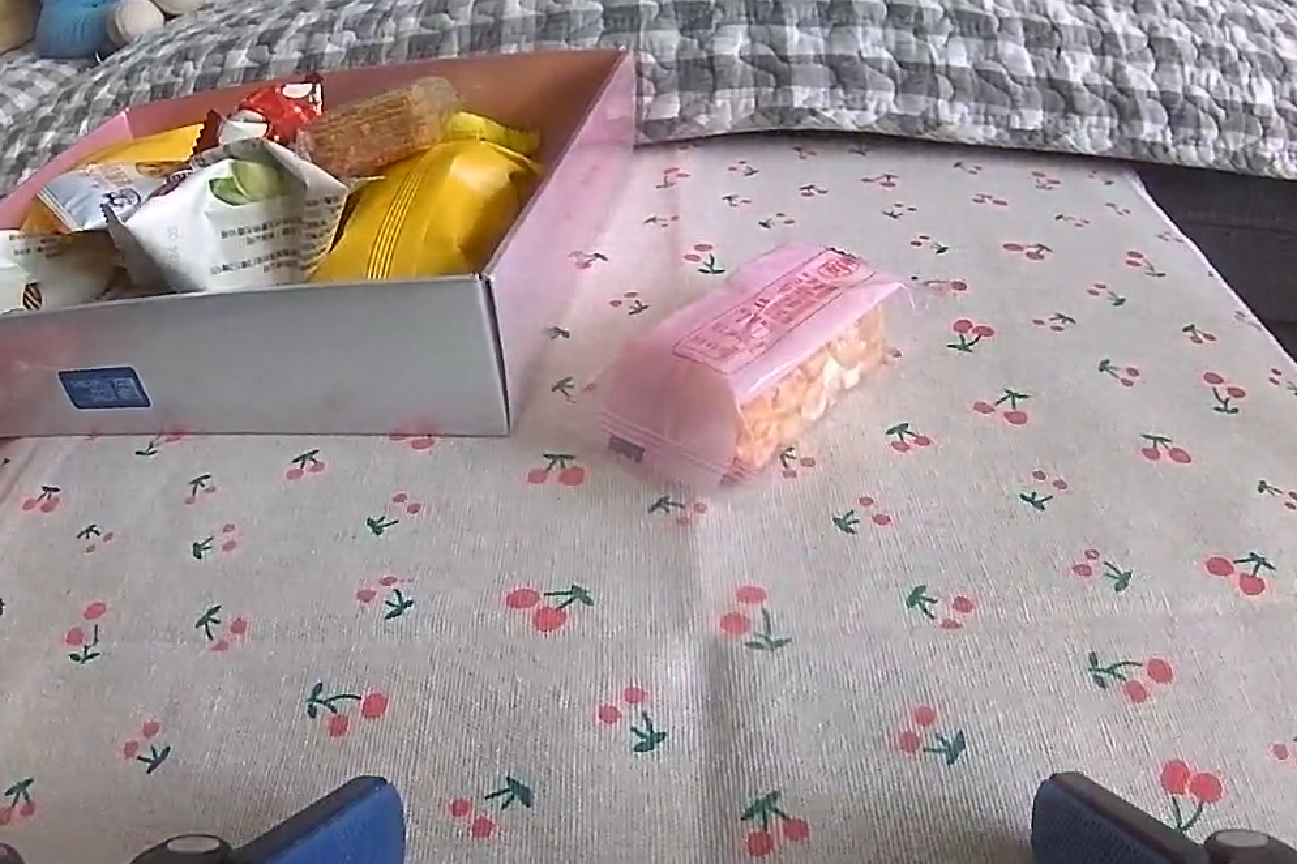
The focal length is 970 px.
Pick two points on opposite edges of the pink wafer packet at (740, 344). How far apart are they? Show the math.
Actual size ≈ 3.9 cm
Opposite edges: (707, 296), (801, 431)
Size in pixels = √((801 - 707)² + (431 - 296)²) = 165 px
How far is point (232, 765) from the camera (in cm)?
16.4
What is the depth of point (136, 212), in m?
0.200
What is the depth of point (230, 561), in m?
0.205
